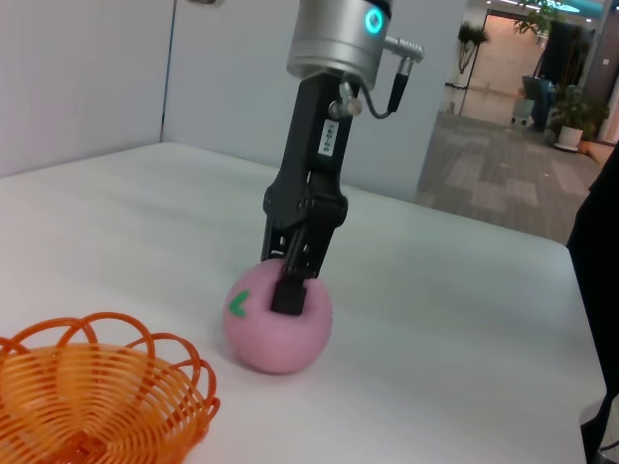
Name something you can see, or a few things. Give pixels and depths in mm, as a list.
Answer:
- office floor [511, 165]: 3688 mm
- peach [277, 339]: 353 mm

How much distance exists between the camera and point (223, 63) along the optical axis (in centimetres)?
86.2

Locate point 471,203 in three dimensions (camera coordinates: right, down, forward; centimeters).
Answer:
(73.3, -13.0, 275.5)

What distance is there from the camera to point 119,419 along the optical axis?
0.973ft

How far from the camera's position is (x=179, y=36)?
861mm

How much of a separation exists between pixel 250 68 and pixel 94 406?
0.643 m

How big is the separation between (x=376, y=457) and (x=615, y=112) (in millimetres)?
4118

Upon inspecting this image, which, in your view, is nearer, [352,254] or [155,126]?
[352,254]

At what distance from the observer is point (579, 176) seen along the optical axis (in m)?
3.733

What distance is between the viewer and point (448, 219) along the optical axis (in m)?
0.788

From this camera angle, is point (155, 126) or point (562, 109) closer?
point (155, 126)

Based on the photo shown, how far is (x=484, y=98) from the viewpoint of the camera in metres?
4.022

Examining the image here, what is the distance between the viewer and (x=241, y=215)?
26.09 inches

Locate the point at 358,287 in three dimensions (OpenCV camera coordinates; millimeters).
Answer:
(43, 49, 533)

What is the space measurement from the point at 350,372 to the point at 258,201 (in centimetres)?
35.4

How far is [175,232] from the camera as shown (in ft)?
1.906

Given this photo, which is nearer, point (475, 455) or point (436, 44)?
point (475, 455)

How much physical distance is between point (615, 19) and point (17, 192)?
157.09 inches
